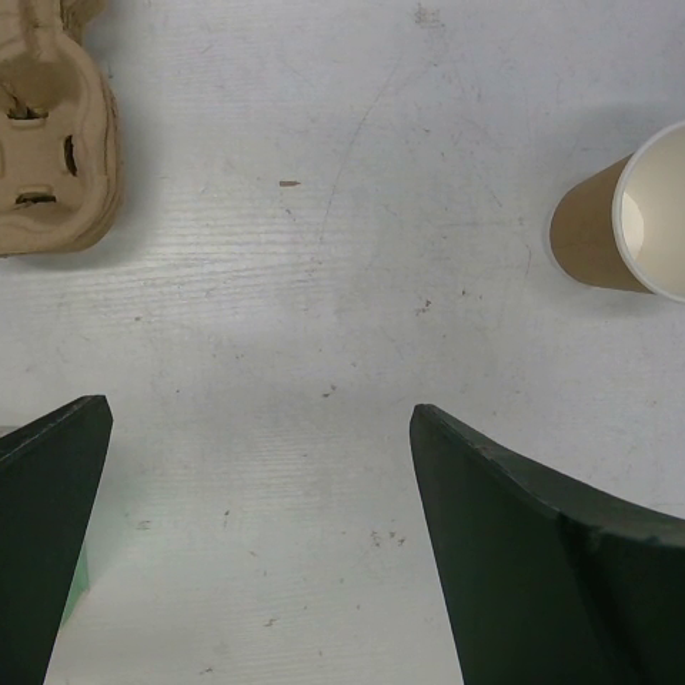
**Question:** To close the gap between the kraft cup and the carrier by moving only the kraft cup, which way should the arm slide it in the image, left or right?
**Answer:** Left.

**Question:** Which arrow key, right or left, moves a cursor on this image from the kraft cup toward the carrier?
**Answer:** Left.

